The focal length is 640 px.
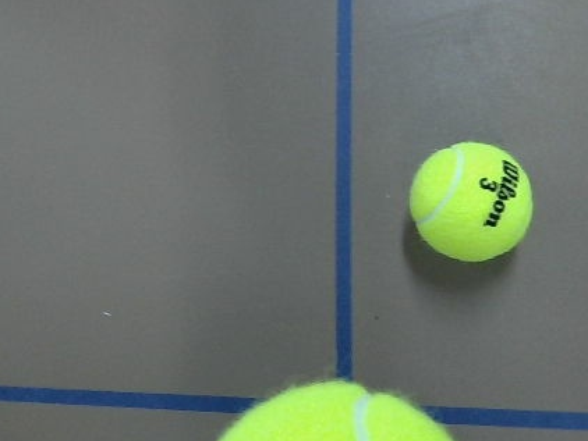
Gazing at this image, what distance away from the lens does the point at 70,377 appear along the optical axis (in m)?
0.439

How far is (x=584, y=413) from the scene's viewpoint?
38.8 centimetres

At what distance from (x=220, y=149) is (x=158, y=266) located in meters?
0.091

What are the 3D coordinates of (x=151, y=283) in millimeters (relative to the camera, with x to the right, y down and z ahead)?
(-97, 43, 438)

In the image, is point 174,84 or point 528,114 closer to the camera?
point 528,114

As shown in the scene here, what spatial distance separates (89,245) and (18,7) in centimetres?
19.6

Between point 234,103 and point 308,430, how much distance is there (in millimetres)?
333

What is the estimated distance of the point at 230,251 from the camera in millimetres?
432

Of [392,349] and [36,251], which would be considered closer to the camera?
[392,349]

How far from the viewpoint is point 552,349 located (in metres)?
0.394

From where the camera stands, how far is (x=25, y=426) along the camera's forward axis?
17.33 inches

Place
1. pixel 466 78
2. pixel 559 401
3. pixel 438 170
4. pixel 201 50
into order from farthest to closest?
pixel 201 50
pixel 466 78
pixel 559 401
pixel 438 170

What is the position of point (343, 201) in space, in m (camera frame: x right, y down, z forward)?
(0.033, -0.013, 0.425)

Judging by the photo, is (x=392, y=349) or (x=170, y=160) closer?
(x=392, y=349)

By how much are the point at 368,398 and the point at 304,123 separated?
0.307 meters

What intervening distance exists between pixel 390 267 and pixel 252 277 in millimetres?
90

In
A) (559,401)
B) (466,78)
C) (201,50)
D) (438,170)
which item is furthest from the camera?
(201,50)

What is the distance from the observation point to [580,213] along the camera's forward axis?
0.401 m

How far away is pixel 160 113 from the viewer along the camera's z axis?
45.2 cm

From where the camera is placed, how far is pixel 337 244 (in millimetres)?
422

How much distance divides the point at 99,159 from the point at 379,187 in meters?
0.199

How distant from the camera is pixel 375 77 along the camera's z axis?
1.415 ft

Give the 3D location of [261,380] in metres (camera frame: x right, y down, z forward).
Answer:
(-0.021, 0.103, 0.419)
